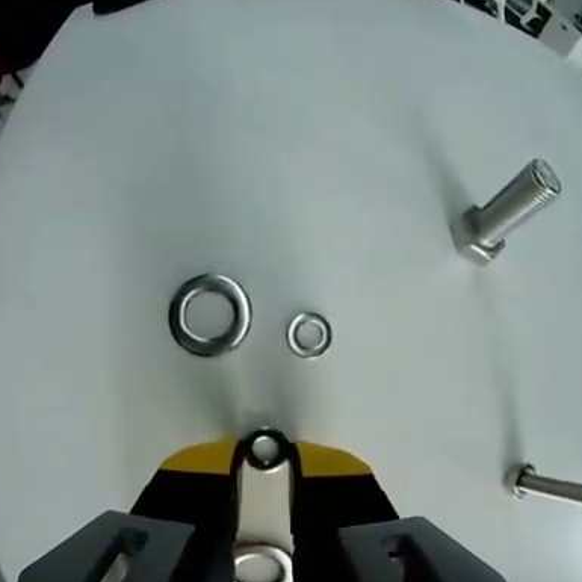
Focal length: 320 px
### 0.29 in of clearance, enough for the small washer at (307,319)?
No.

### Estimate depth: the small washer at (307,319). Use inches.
5.2 in.

